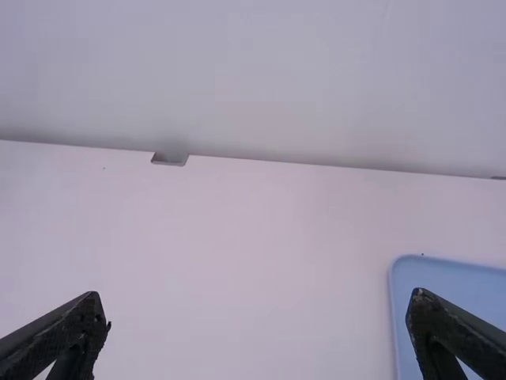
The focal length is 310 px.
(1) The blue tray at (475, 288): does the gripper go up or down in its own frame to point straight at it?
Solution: down
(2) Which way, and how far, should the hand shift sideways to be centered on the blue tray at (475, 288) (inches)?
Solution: 10.8 to the right
